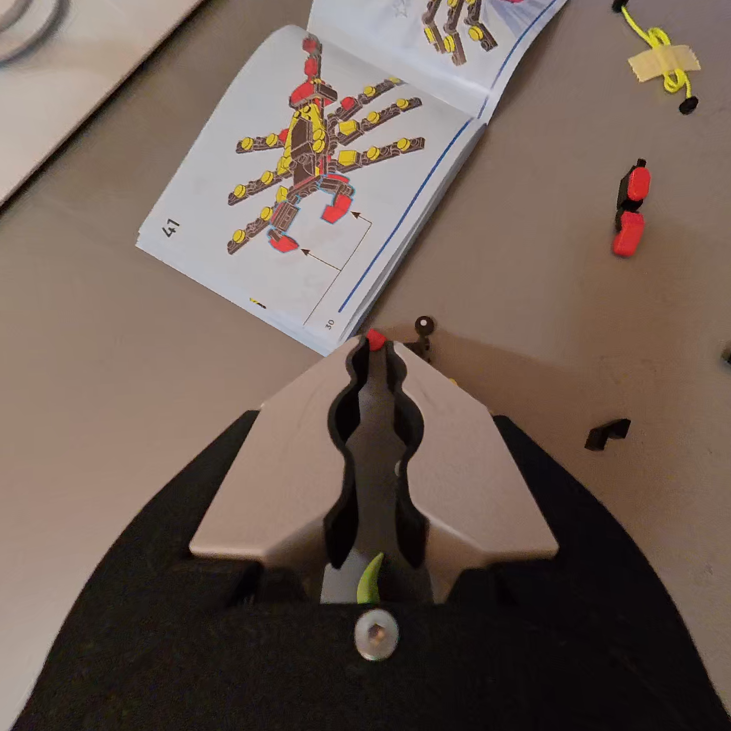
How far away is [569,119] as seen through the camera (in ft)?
0.601

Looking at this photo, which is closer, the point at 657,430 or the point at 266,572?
the point at 266,572

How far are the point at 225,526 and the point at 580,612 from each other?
0.060m

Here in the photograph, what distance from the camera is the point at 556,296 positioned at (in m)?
0.162

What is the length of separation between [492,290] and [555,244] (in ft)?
0.123

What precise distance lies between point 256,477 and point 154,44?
22.2 centimetres

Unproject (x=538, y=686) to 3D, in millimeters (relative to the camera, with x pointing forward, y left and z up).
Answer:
(43, -21, -39)

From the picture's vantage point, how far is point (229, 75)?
191 millimetres

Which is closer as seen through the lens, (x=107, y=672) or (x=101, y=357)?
(x=107, y=672)

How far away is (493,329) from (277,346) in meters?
0.091

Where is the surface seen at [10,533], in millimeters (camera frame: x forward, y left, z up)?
(143, 130, -62)

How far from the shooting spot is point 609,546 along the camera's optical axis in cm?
6.2

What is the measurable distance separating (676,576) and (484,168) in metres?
0.188

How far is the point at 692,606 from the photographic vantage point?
13.2 cm

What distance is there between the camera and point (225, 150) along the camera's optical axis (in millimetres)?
169

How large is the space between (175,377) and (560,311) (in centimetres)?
16.4

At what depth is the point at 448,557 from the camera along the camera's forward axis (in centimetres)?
6.7

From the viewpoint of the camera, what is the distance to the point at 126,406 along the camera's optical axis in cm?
15.4

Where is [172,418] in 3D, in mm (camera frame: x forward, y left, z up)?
(152, 76, -21)

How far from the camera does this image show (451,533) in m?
0.065
